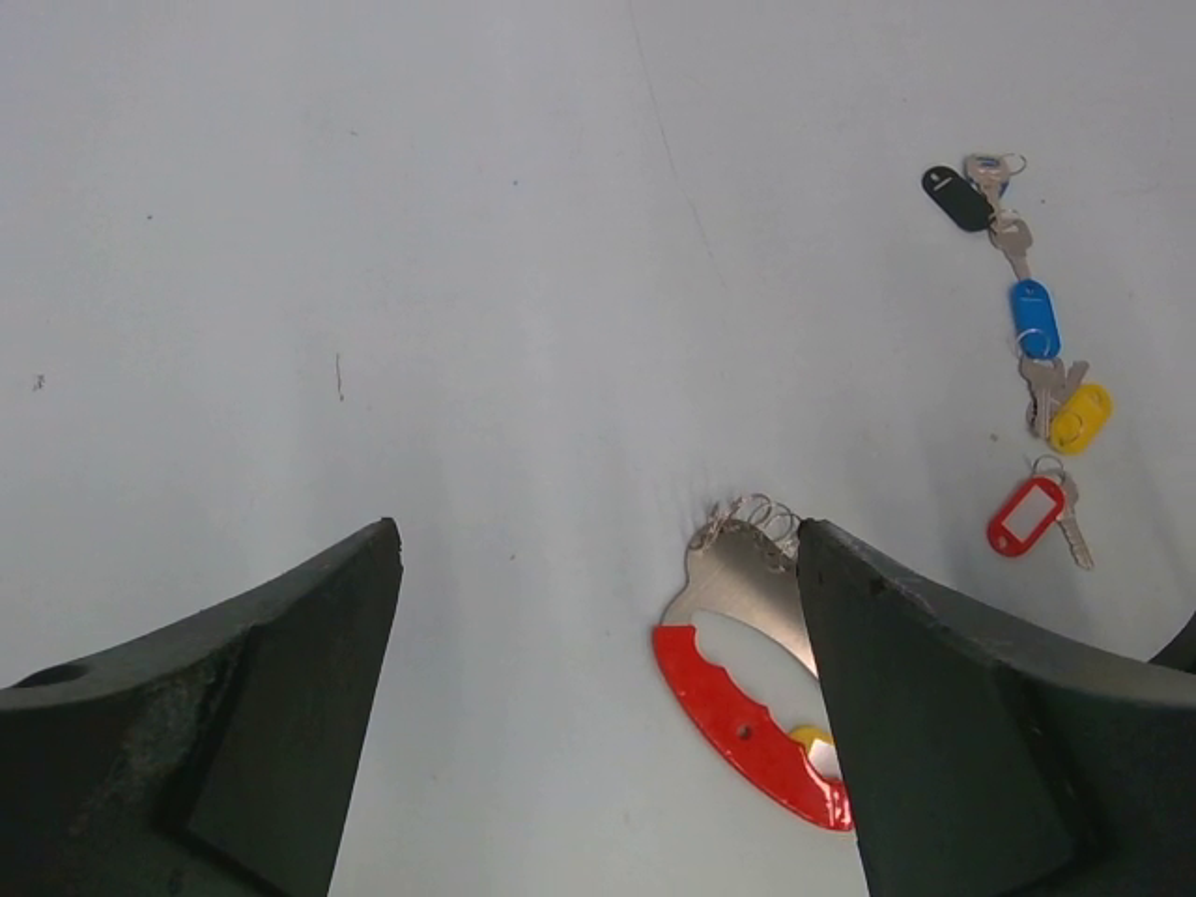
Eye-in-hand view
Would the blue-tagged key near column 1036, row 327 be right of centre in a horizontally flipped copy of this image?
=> no
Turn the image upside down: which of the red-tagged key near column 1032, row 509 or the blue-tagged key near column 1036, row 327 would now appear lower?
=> the blue-tagged key
